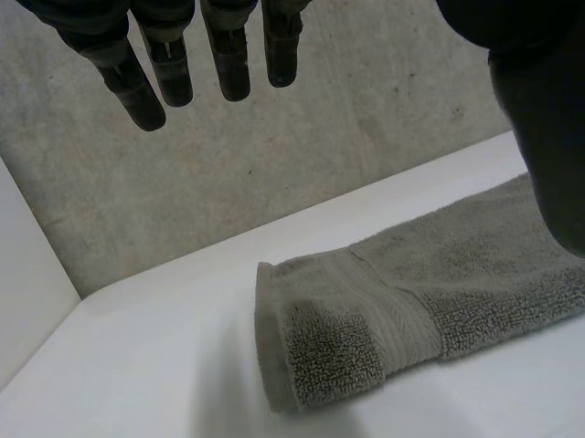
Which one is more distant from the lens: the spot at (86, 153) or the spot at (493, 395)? The spot at (86, 153).
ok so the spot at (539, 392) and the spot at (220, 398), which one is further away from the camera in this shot The spot at (220, 398).
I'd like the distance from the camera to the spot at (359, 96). 65.6 cm.
